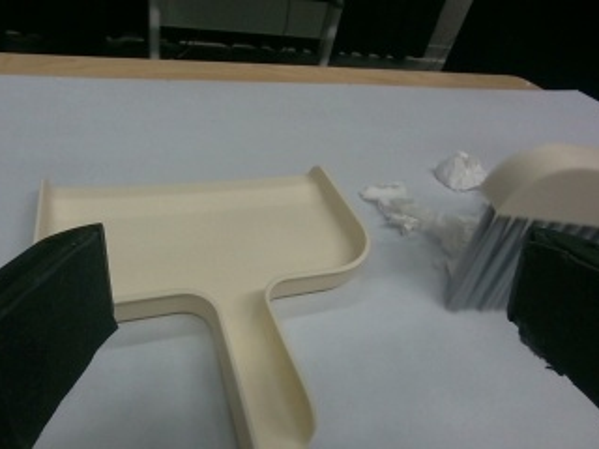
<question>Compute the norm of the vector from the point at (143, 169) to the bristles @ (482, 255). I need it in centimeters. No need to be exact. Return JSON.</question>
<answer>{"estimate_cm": 21}</answer>
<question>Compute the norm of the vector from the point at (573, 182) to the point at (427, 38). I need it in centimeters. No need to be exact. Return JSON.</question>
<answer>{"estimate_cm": 273}</answer>
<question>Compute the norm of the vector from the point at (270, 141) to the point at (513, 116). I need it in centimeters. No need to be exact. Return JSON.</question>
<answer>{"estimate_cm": 32}</answer>
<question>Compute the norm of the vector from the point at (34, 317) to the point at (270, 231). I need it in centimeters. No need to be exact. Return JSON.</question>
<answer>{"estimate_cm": 19}</answer>
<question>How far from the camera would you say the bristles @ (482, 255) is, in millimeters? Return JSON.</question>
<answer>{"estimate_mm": 215}</answer>
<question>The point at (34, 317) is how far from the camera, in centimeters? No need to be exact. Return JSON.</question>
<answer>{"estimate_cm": 6}</answer>
